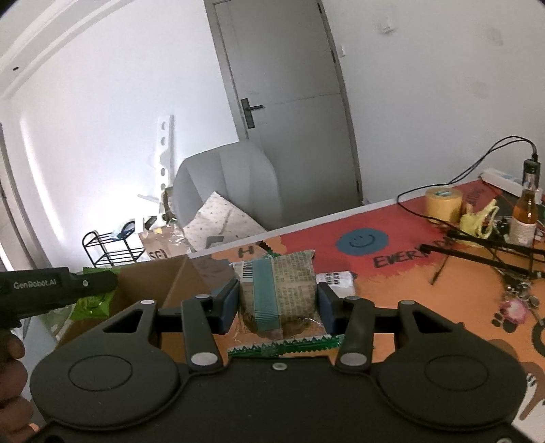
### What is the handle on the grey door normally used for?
It is used to open and close the door.

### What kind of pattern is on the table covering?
Colourful round floral shapes

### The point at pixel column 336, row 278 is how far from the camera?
0.330 meters

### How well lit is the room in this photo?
The room is brightly lit, with strong light on the white wall at the left.

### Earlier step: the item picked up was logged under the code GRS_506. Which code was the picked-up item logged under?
The item was logged under the code GRS_506.

